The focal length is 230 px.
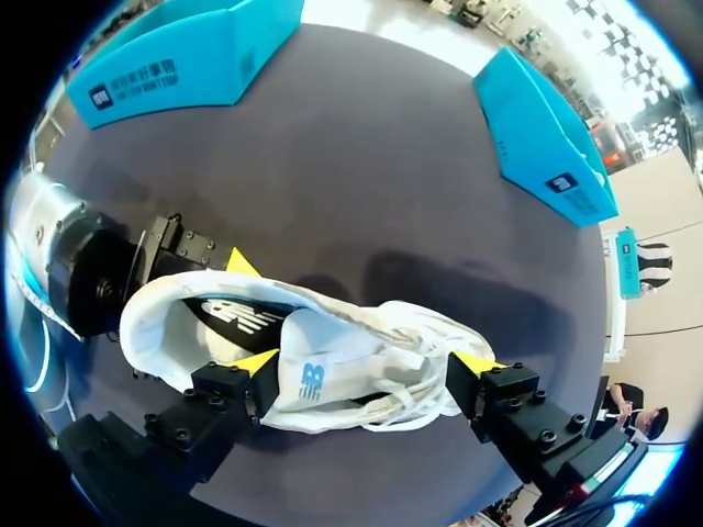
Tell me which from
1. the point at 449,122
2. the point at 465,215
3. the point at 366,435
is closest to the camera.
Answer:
the point at 366,435

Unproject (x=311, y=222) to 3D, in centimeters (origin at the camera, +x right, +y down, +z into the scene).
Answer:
(-5.3, -4.5, 21.3)

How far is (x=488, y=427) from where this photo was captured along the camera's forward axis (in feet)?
0.200

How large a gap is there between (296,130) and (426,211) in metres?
0.179

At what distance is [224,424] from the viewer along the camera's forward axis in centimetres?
4.9

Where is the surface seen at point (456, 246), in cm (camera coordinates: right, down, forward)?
(10.6, -2.8, 26.0)

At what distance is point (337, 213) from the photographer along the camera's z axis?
22.2cm

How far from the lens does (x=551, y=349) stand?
307 millimetres

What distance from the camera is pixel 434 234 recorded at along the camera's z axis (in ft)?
0.827

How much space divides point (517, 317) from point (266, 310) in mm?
321

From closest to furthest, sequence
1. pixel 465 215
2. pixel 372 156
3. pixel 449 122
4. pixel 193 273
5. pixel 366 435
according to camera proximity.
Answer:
pixel 193 273
pixel 366 435
pixel 372 156
pixel 465 215
pixel 449 122

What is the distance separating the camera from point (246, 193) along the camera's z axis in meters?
0.197

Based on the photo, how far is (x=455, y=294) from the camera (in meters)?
0.250

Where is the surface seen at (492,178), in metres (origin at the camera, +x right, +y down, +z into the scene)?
(0.197, -0.144, 0.305)

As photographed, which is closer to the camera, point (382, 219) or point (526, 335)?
point (382, 219)

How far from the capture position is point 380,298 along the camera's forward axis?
0.730 feet

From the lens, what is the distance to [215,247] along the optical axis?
144 millimetres

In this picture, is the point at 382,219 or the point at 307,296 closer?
the point at 307,296

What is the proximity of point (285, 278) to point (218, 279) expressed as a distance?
3.69 inches

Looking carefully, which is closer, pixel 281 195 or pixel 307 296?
pixel 307 296

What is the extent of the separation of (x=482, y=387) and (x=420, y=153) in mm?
276

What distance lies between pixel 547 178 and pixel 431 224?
0.256 meters

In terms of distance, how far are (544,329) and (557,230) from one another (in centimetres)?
21.7
